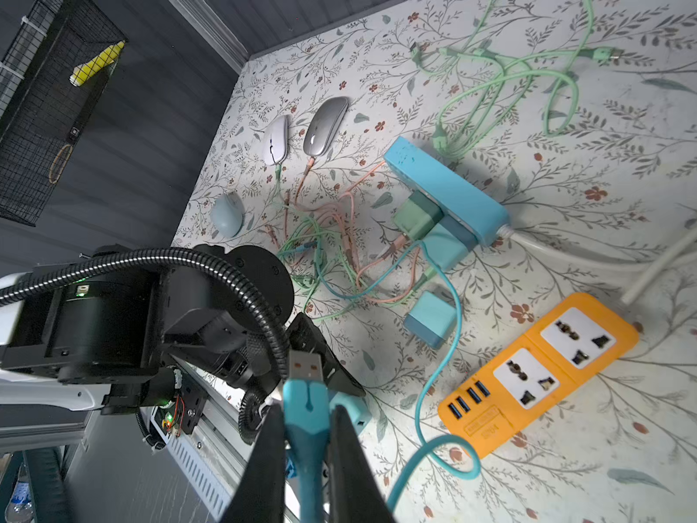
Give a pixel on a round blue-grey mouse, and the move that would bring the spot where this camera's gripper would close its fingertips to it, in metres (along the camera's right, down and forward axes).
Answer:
[226, 214], offset (-0.236, -0.138, 0.469)

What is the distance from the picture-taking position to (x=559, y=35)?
0.37 metres

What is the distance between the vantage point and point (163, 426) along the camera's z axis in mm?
499

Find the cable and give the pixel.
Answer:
(418, 412)

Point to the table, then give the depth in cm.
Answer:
(653, 204), 29.0 cm

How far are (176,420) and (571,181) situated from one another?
64.3 centimetres

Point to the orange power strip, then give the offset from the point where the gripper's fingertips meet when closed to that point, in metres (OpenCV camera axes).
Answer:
(539, 371), offset (0.167, 0.035, 0.170)

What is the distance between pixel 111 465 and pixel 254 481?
789mm

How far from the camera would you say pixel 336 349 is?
393mm

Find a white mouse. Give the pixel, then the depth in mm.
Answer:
(277, 138), 564 mm

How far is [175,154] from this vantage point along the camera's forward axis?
721 mm

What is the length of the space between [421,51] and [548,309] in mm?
394

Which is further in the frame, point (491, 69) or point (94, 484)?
point (94, 484)

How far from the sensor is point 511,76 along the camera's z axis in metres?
0.38

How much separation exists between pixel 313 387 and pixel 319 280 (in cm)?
33.0

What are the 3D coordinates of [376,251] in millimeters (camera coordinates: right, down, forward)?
(35, -14, 409)

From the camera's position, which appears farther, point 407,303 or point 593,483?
point 407,303

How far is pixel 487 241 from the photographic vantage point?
0.32 m

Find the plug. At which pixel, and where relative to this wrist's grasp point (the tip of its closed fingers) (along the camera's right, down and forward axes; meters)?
[306, 394], offset (-0.004, -0.005, 0.010)

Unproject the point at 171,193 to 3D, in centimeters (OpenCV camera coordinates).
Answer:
(-47.7, -17.1, 73.2)

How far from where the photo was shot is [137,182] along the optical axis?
0.66 meters

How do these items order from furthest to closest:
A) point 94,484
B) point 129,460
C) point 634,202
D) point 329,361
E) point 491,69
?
point 94,484, point 129,460, point 491,69, point 634,202, point 329,361

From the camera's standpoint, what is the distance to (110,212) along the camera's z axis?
62.6 cm
